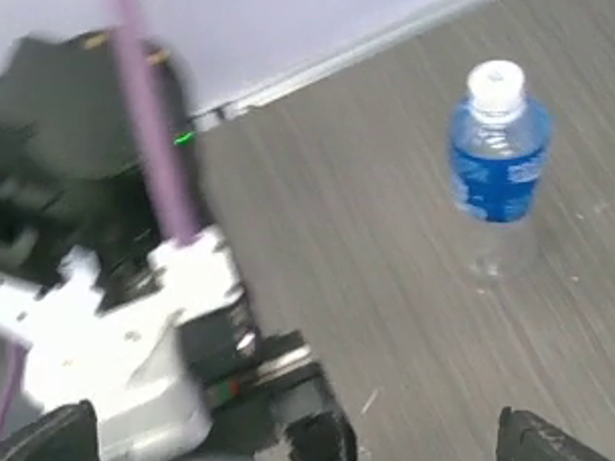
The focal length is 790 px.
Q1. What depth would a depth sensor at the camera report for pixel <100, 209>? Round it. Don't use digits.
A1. Twenty-six centimetres

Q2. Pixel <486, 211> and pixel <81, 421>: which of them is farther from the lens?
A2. Pixel <486, 211>

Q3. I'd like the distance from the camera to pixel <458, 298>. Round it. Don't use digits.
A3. Sixty-three centimetres

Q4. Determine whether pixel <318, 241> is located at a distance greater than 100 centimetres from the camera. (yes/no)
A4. No

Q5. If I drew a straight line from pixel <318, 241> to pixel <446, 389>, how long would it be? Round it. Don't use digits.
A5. Seventeen centimetres

